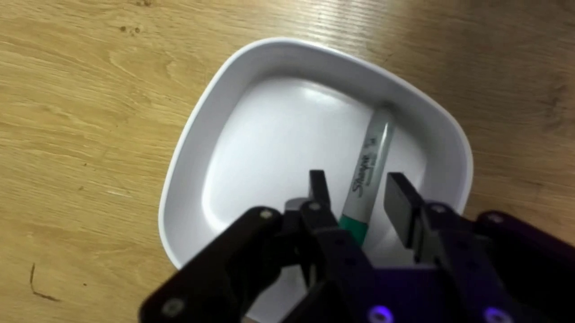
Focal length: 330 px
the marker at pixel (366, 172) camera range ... 9.7 in
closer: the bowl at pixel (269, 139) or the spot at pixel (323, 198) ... the spot at pixel (323, 198)
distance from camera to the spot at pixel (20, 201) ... 11.2 in
